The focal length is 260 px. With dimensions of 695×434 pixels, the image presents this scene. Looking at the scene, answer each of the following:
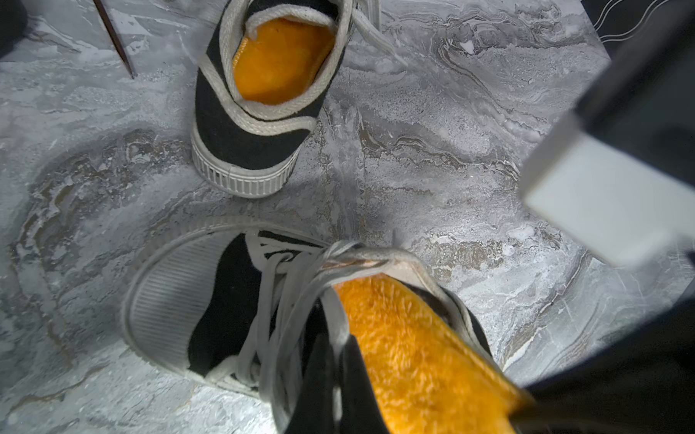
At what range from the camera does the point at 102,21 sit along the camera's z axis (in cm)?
18.3

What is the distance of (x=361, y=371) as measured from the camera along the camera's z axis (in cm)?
7.6

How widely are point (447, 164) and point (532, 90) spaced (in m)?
0.186

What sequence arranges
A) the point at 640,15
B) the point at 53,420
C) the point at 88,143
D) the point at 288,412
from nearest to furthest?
the point at 288,412 < the point at 53,420 < the point at 88,143 < the point at 640,15

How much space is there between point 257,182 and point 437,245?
0.573 feet

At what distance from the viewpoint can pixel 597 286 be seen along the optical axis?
317 millimetres

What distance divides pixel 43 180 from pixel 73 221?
1.25 inches

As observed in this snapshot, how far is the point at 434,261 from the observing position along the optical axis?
24.9 centimetres

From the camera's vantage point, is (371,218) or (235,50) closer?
(235,50)

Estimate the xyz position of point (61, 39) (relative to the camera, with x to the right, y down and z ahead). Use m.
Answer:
(-0.207, -0.121, 0.173)

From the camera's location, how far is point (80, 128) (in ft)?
0.557

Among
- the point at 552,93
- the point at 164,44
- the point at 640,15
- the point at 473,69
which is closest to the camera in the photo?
the point at 164,44

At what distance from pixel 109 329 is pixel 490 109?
39.9 cm

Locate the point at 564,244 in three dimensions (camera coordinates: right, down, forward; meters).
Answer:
(0.253, 0.029, 0.311)

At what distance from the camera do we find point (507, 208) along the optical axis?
29.0cm

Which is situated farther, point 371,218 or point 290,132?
point 371,218

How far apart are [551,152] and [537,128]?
335mm

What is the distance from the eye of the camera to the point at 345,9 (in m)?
0.150

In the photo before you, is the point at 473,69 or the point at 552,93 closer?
the point at 473,69

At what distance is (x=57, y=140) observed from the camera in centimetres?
16.5

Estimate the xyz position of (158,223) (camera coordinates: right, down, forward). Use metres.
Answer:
(-0.134, 0.004, 0.178)

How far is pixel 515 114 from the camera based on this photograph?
12.64 inches

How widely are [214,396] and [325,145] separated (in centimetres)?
19.4
